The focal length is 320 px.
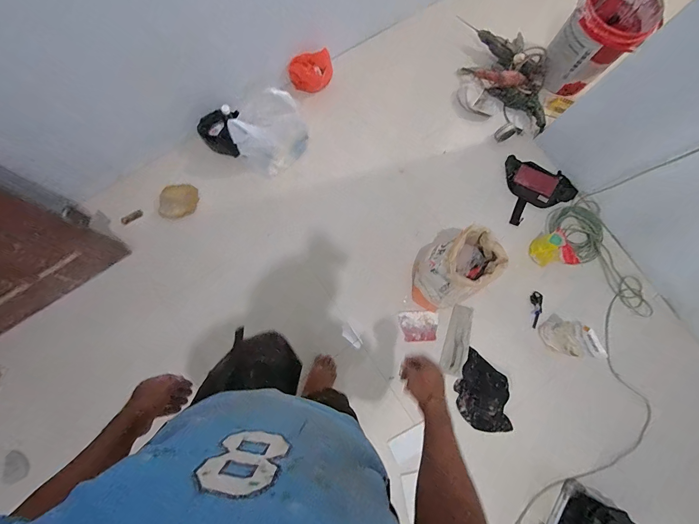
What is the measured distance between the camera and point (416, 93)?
1631 mm

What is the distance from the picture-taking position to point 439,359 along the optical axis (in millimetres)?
1339

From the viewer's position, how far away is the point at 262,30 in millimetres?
1274

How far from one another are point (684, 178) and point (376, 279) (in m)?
1.35

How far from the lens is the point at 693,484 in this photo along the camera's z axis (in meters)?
1.13

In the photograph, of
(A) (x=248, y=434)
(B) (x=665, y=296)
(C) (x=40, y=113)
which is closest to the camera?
(A) (x=248, y=434)

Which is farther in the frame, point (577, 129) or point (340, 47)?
point (340, 47)

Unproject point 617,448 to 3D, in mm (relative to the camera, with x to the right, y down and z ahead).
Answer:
(1061, 739, 1264)

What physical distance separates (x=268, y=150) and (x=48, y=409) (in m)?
1.39

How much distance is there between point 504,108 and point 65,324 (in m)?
2.20

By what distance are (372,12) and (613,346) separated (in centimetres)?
186.5

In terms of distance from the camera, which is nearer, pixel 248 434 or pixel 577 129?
pixel 248 434

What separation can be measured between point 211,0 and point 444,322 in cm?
144.0

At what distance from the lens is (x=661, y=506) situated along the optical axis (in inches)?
46.34

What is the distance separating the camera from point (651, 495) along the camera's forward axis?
122.0 centimetres

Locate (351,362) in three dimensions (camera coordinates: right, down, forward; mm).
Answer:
(7, 441, 1401)

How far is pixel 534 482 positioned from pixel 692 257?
1.15 meters

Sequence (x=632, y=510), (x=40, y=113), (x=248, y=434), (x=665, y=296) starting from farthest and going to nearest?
(x=665, y=296) > (x=632, y=510) > (x=40, y=113) > (x=248, y=434)

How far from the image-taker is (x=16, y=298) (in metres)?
1.21

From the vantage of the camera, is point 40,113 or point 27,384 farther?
point 27,384

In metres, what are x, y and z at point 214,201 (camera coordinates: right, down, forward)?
(-0.618, -0.280, 1.462)

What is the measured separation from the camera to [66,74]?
0.83 metres

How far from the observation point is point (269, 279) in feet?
4.93
